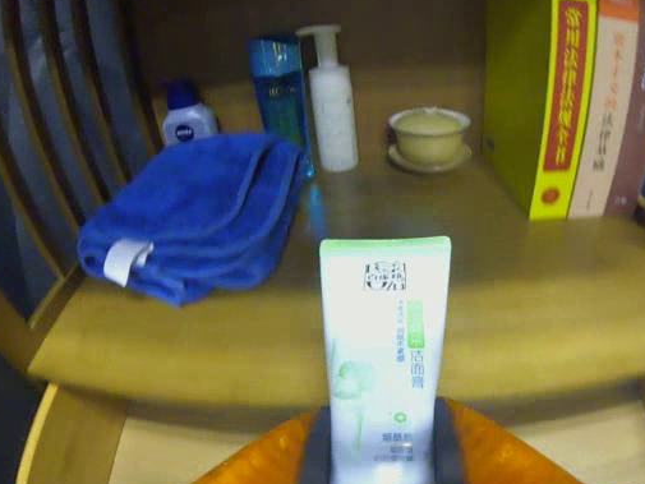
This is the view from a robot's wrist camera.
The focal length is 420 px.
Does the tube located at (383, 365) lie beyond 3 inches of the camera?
Yes
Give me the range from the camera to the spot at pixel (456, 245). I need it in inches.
13.5 inches
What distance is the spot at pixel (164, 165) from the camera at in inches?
15.1 inches
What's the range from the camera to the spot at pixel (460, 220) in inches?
14.7 inches
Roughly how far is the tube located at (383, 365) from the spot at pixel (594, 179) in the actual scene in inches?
12.7 inches
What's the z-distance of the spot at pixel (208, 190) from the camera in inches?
13.2 inches
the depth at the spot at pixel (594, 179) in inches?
12.7 inches
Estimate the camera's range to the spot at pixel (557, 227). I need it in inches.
13.4 inches
